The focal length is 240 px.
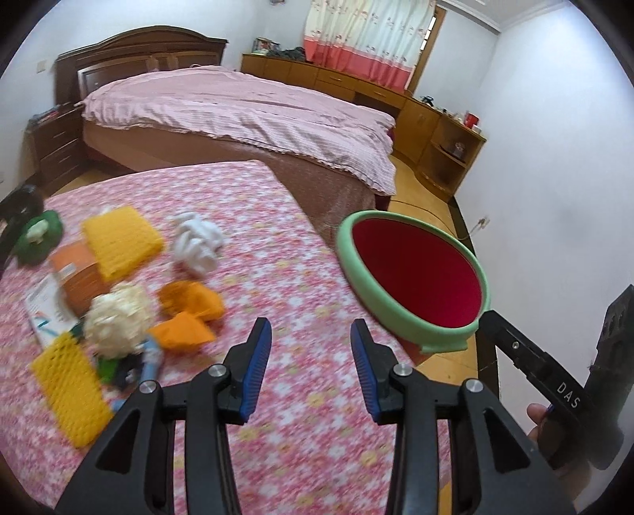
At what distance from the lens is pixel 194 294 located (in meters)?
0.185

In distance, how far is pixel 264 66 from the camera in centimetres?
244.4

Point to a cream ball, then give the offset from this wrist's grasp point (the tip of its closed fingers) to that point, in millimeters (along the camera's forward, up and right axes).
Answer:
(118, 317), offset (-8, -2, -131)

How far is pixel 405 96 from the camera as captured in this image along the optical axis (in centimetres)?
226.2

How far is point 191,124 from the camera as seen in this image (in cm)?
78.1

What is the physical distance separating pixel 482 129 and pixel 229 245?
2.659 meters

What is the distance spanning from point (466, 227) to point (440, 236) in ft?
5.366

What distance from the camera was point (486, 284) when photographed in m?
0.299

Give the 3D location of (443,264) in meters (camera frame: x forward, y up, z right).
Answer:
(0.397, -0.005, 0.233)

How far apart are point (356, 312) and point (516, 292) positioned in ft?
3.767

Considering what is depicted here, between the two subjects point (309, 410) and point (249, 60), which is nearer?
point (309, 410)

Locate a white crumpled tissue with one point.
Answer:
[199, 244]

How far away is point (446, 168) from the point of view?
84.84 inches

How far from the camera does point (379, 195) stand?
808 millimetres

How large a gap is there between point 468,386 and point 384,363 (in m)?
0.034

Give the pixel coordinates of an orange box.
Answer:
[77,269]

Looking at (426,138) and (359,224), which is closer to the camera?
(359,224)

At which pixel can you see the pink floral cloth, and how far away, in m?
[277, 277], 0.253 m

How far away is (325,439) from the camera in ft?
0.499

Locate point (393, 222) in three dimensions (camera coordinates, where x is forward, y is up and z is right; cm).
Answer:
(40.5, 6.8, 13.8)

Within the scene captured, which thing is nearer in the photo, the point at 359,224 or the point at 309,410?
the point at 309,410

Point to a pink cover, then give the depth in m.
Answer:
(246, 115), 0.807 m
